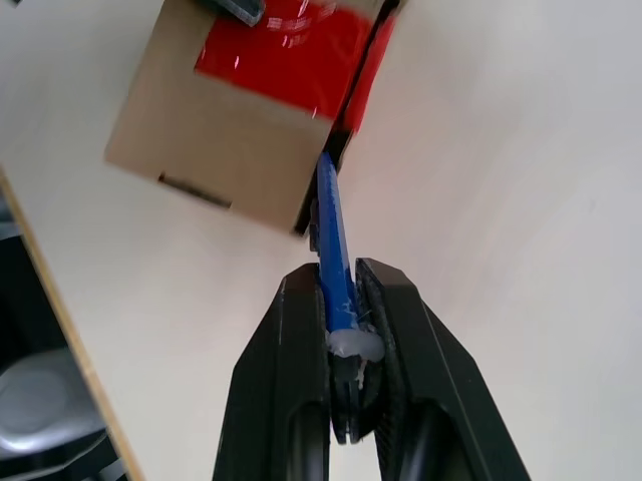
The point at (401, 354) or the point at (224, 170), which one's closer? the point at (401, 354)
Say the depth of the point at (198, 135). 4.9 in
the depth at the point at (415, 300)? 2.9 in
Check which of the point at (333, 368) and the point at (291, 203) is farther from the camera. the point at (291, 203)
Depth estimate for the point at (316, 154), please. 4.8 in
How far from the point at (291, 203) is the point at (333, 368)? 2.6 in
How far off is the point at (316, 154) from the point at (401, 354)? 3.0 in
